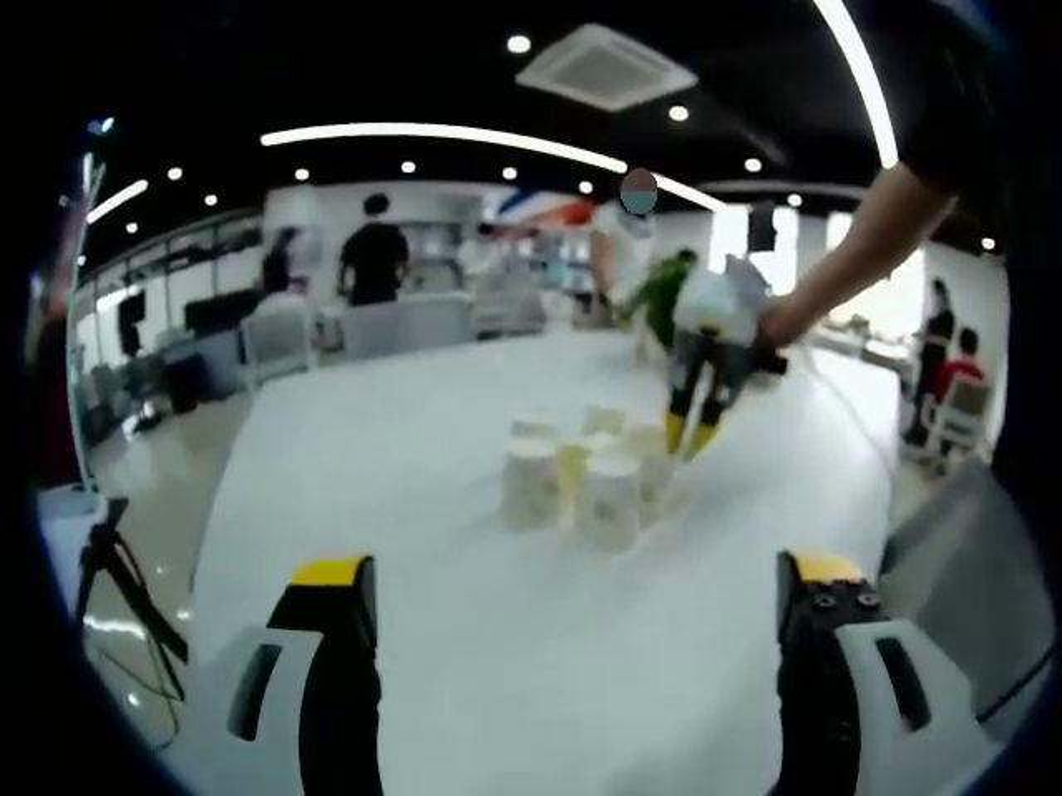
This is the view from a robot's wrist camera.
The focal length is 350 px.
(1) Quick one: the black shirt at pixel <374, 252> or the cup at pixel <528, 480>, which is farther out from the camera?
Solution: black shirt
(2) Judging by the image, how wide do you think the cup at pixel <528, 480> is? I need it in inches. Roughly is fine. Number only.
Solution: 2
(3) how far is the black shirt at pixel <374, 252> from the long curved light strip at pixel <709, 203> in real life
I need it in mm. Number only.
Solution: 4782
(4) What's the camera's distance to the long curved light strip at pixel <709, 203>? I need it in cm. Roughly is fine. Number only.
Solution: 447
